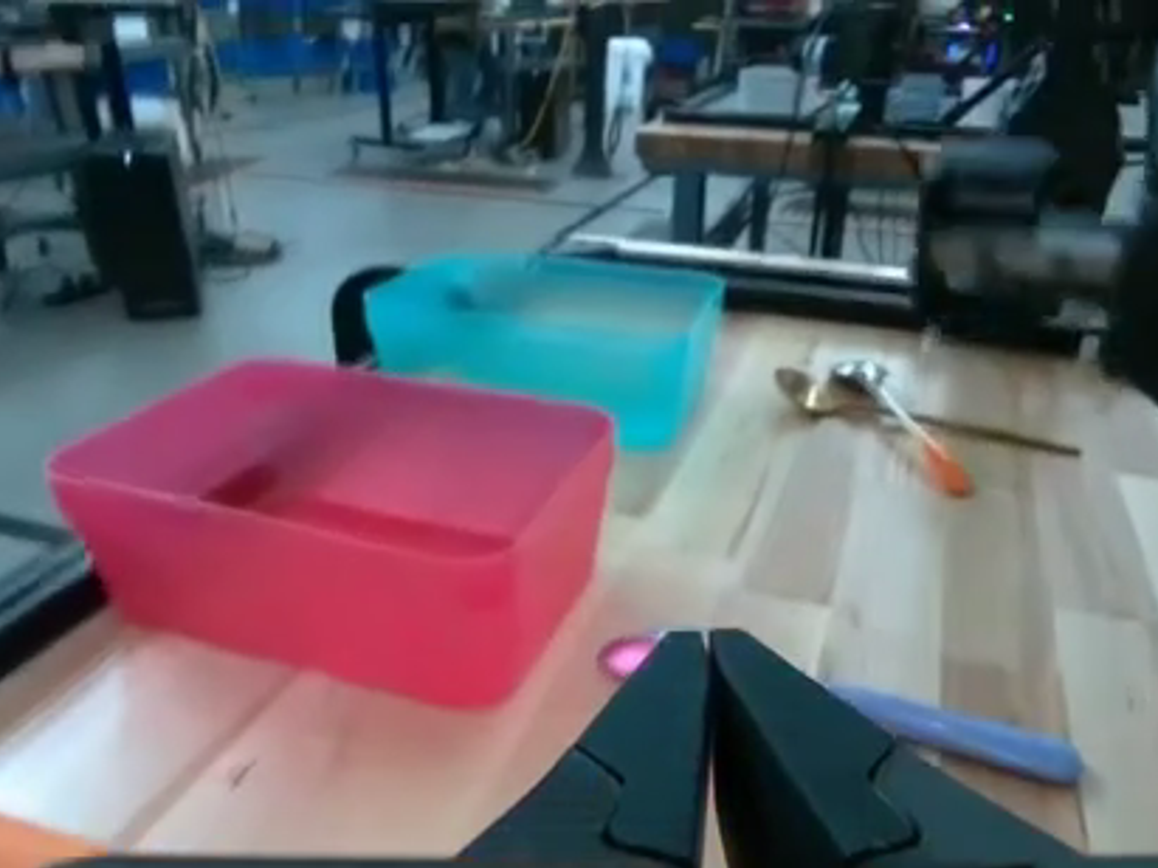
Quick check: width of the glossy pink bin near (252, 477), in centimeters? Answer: 19.3cm
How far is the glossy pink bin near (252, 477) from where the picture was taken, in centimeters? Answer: 42.5cm
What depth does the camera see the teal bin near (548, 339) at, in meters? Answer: 0.480m
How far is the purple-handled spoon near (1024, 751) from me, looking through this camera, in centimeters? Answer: 29.6cm
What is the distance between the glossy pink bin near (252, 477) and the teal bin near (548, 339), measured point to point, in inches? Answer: 6.4in
